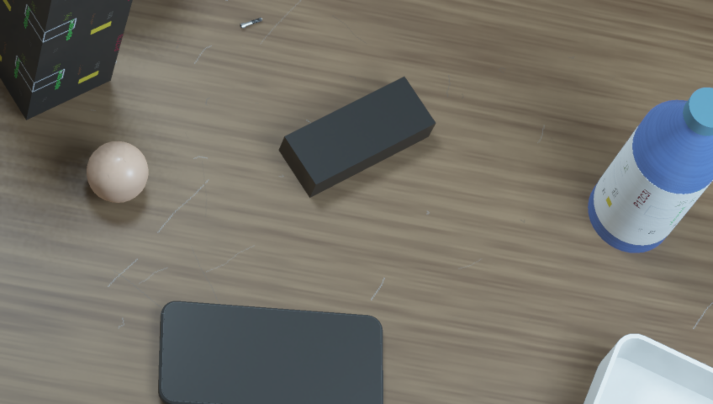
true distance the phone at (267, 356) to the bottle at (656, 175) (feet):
1
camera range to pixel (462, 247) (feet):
6
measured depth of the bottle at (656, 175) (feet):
6
